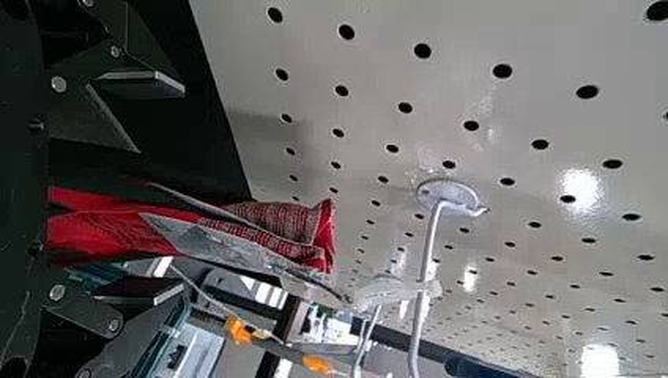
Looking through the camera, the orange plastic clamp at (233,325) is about 0.45m away.
